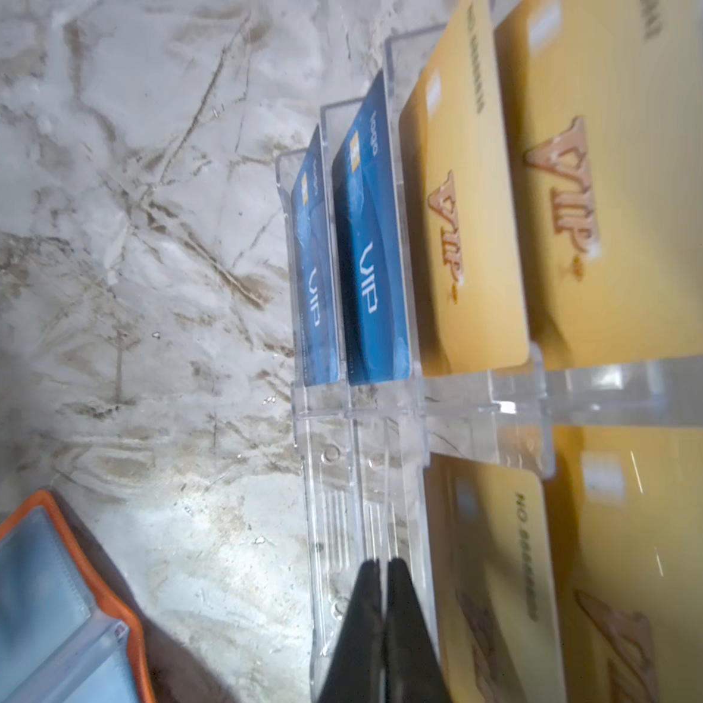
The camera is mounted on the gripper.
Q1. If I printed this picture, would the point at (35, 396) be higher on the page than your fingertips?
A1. Yes.

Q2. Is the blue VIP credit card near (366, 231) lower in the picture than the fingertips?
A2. No.

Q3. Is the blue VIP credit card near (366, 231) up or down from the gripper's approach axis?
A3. To aim directly at the blue VIP credit card near (366, 231), the end effector must shift, in its own frame, up.

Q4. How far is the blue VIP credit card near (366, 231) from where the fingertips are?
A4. Around 3.9 in to the blue VIP credit card near (366, 231).

